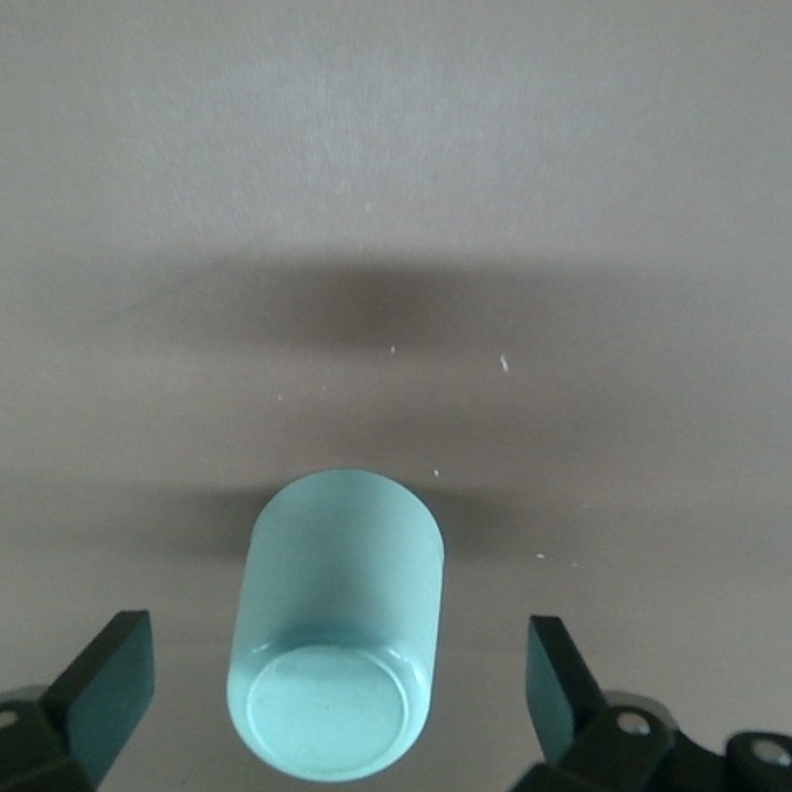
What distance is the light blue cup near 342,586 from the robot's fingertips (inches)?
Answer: 0.7 in
